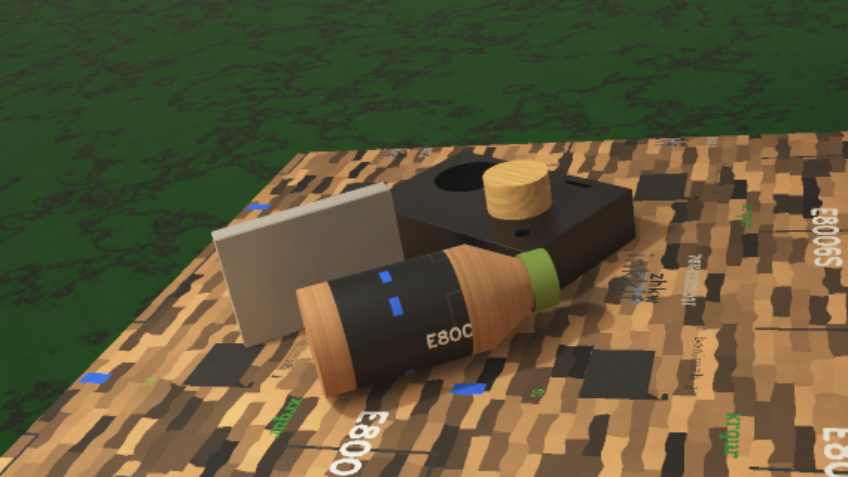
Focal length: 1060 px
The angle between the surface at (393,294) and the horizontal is 34 degrees.
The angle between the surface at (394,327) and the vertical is 23 degrees.
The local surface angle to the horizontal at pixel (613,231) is 90 degrees.
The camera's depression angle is 26 degrees.
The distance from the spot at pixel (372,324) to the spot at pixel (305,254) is 8.8 centimeters.
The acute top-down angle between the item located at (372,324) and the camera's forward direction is 80 degrees.
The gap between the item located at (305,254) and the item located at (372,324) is 3.5 centimeters.
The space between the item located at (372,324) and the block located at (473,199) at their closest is 0.4 centimeters.
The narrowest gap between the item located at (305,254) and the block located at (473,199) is 2.2 centimeters.
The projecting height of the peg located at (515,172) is 2.0 centimeters.
